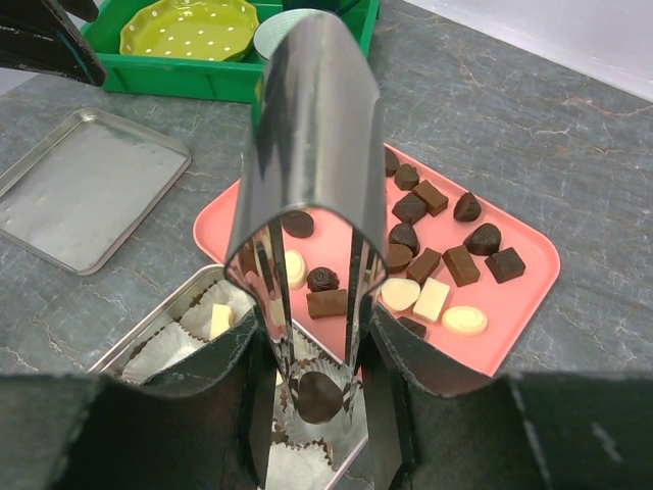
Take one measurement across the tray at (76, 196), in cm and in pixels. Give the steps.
Actual size ≈ 19.0 cm
Edges: (27, 249), (135, 124)
Apparent size = √((135 - 27)² + (249 - 124)²) = 165 px
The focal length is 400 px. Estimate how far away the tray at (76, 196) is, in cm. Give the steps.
Depth = focal length × actual size / apparent size = 400 × 19.0 / 165 = 46.1 cm
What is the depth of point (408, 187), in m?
0.415
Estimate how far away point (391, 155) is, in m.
0.424
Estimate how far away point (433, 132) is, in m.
0.465
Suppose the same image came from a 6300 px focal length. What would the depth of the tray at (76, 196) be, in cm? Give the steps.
Depth = focal length × actual size / apparent size = 6300 × 19.0 / 165 = 725.5 cm
